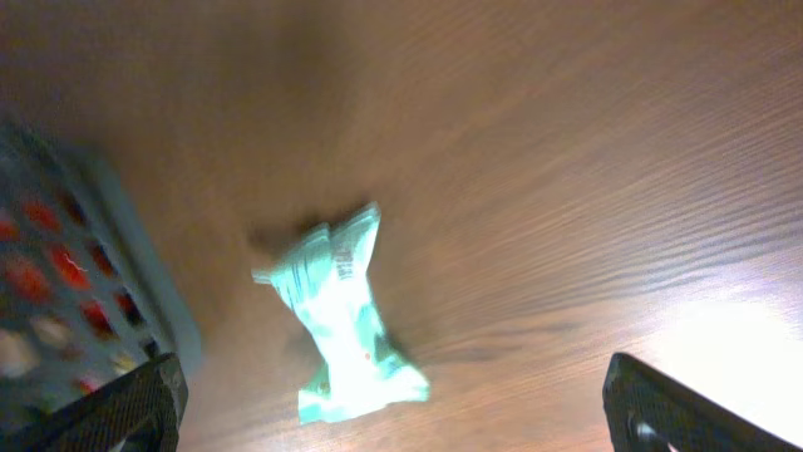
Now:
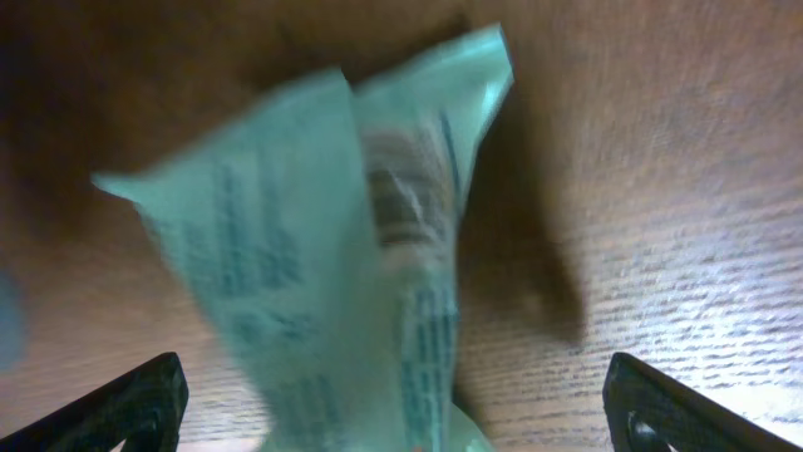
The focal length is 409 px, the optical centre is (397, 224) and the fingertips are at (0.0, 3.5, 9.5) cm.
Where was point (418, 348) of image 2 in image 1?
[358, 313]
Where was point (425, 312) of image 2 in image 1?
[360, 303]
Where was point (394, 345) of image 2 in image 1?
[351, 316]
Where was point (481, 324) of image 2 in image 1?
[392, 311]
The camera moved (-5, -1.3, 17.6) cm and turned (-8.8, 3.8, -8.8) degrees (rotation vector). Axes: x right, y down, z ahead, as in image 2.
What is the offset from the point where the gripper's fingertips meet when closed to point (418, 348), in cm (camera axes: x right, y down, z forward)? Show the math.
In image 1: (358, 313)
Lens distortion: small
Corrected for the turn = (358, 313) rotated by (8.8, -3.8, 8.8) degrees = (323, 241)
Parallax in y = 241 - 348 = -107 px
Pixels from centre = 241 - 224 = 17 px
Depth = (focal length * move down - pixels from centre * move ahead) / parallax = (409 * (-1.3) - 17 * 17.6) / (-107) = (-531.7 - 299.2) / (-107) = -830.9 / (-107) = 7.8 cm
Right of the camera = (x - centre x) * depth / focal length = (418 - 397) * 7.8 / 409 = 0.4 cm
Down from the camera = (y - centre y) * depth / focal length = (348 - 224) * 7.8 / 409 = 2.4 cm
Offset = (right, down, depth) - fingertips = (0.4, 2.4, 7.8) - (0.0, 3.5, 9.5) = (0.4, -1.1, -1.7) cm
Between the fingers? maybe
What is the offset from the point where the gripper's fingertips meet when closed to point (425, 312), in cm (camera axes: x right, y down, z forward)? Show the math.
In image 1: (360, 303)
Lens distortion: small
Corrected for the turn = (360, 303) rotated by (8.8, -3.8, 8.8) degrees = (327, 231)
Parallax in x = 327 - 425 = -98 px
Pixels from centre = 327 - 397 = -70 px
Depth = (focal length * move right - pixels from centre * move ahead) / parallax = (409 * (-5) - (-70) * 17.6) / (-98) = (-2045 - (-1232)) / (-98) = -813 / (-98) = 8.3 cm
Right of the camera = (x - centre x) * depth / focal length = (425 - 397) * 8.3 / 409 = 0.6 cm
Down from the camera = (y - centre y) * depth / focal length = (312 - 224) * 8.3 / 409 = 1.8 cm
Offset = (right, down, depth) - fingertips = (0.6, 1.8, 8.3) - (0.0, 3.5, 9.5) = (0.6, -1.7, -1.2) cm
Between the fingers? no
